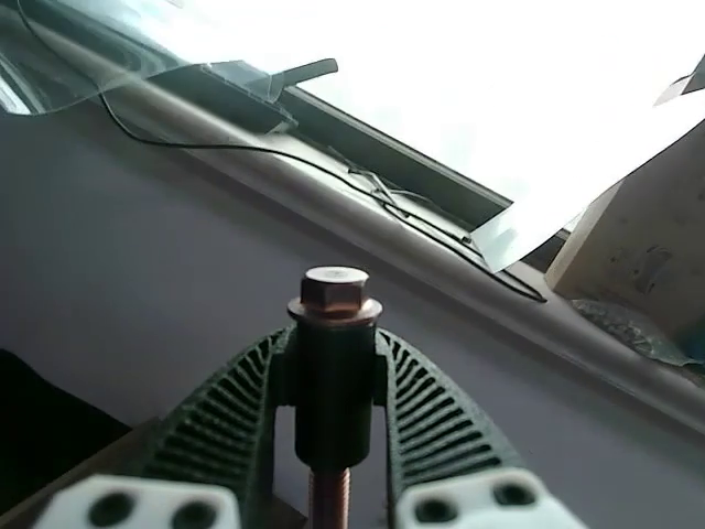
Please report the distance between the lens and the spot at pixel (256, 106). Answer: 470mm.
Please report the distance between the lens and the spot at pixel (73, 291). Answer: 440mm.
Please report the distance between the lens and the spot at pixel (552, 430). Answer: 394mm.
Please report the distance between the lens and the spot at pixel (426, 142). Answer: 584mm.
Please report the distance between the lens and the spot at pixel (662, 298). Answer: 385mm.
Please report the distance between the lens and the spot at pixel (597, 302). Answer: 380mm.
